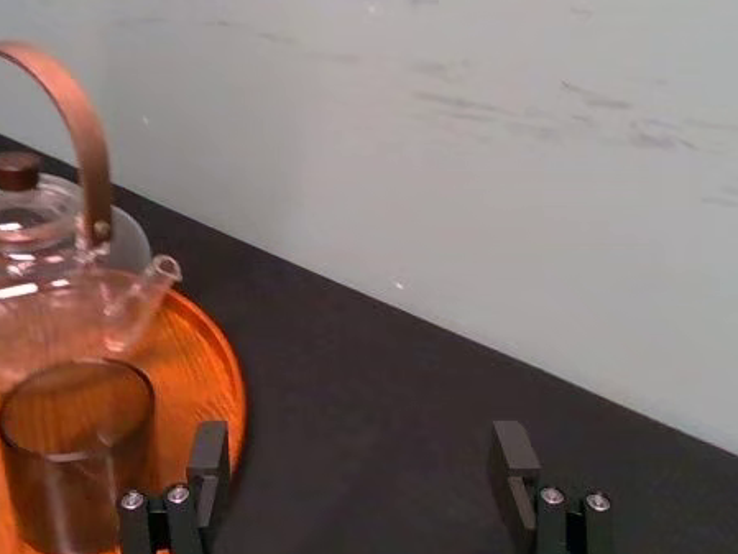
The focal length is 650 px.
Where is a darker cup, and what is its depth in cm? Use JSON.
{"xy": [76, 426], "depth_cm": 31.6}
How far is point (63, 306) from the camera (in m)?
0.351
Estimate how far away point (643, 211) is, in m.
0.377
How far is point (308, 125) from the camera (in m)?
0.504
